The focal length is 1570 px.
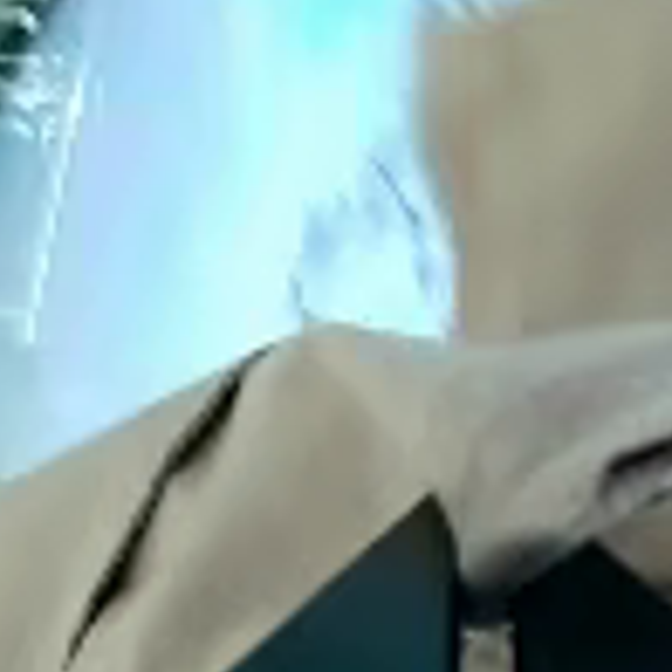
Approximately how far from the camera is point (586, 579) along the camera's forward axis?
0.454 ft

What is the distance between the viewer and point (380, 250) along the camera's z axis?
2.086ft

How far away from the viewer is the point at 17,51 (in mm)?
990

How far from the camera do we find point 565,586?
13.7 centimetres

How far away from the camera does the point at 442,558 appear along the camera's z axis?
143 mm
